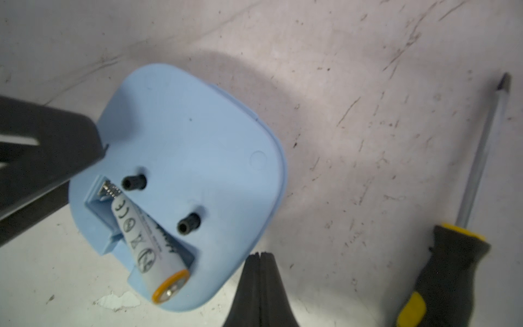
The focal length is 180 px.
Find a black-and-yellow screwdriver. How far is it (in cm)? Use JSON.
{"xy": [440, 304], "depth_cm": 8.3}
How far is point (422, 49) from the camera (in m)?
0.099
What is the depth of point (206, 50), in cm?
11.9
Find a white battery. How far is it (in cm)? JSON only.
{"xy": [160, 265], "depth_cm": 7.1}
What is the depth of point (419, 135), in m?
0.098
